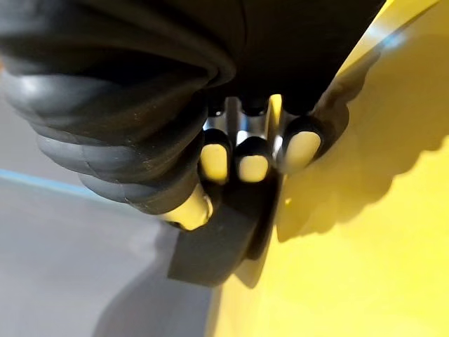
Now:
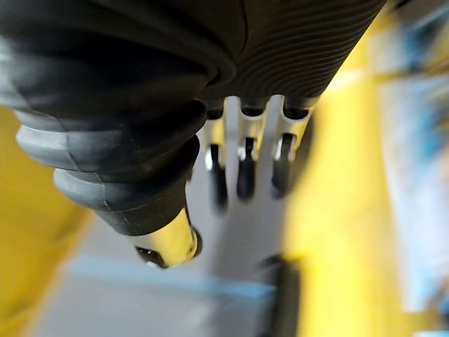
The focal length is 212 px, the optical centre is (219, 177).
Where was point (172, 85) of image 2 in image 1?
on the gripper
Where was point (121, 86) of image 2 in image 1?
on the gripper
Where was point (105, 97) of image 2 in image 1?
on the gripper
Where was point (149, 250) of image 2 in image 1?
on the gripper
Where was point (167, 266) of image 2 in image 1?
on the gripper
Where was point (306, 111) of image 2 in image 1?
on the gripper
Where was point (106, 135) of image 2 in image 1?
on the gripper
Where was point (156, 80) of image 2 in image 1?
on the gripper
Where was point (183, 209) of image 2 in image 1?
on the gripper
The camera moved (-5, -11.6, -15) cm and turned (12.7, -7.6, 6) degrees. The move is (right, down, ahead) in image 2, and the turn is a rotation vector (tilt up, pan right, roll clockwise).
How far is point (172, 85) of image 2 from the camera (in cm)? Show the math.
Match in image 1: it moves with the camera, so can't triangulate
Estimated depth ~ 5.4 cm
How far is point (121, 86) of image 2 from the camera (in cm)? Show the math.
Match in image 1: it moves with the camera, so can't triangulate
Estimated depth ~ 4.5 cm
